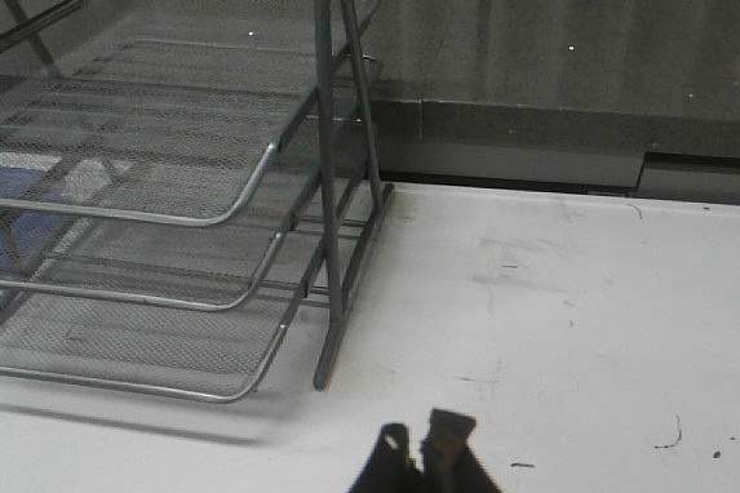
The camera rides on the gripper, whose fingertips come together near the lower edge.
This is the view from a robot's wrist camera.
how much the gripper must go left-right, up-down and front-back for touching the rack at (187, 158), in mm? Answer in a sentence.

To bring the fingertips to the rack at (187, 158), the gripper must move 148mm left, 9mm up and 316mm forward.

